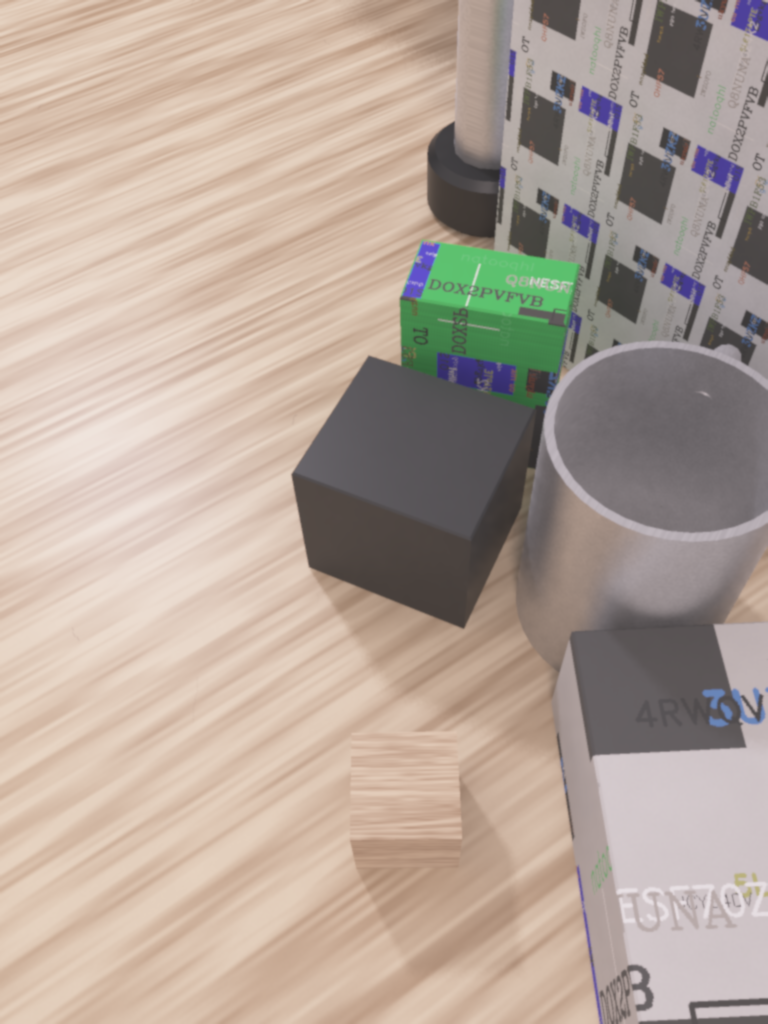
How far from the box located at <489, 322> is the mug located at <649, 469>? 3.3 inches
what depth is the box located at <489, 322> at 13.8 inches
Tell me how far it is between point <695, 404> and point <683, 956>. 6.9 inches
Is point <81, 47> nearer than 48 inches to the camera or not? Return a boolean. True
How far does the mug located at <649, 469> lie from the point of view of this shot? 14.2 inches
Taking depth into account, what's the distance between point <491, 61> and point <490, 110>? 1.0 inches
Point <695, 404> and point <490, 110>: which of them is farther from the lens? Point <490, 110>
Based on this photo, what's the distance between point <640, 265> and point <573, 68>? 3.1 inches
